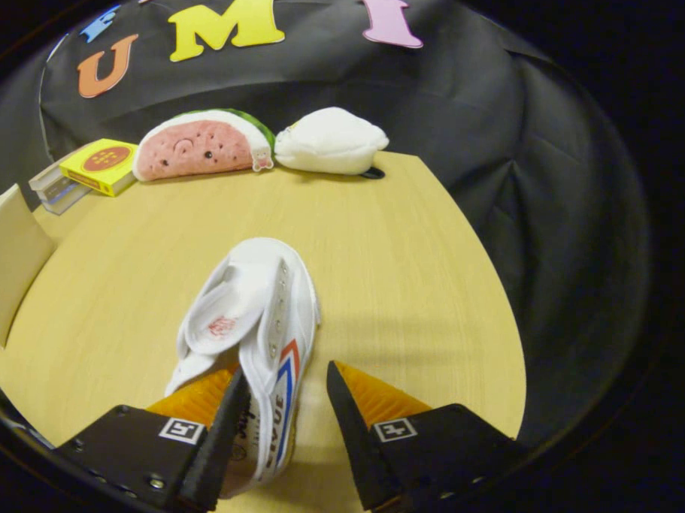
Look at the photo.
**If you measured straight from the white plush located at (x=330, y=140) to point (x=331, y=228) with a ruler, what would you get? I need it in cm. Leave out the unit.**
18.1

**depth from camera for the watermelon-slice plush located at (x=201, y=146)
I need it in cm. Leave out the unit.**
33.4

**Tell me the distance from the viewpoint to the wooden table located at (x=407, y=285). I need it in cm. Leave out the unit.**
23.3

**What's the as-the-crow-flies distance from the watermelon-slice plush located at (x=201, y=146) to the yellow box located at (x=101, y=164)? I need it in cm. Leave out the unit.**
30.8

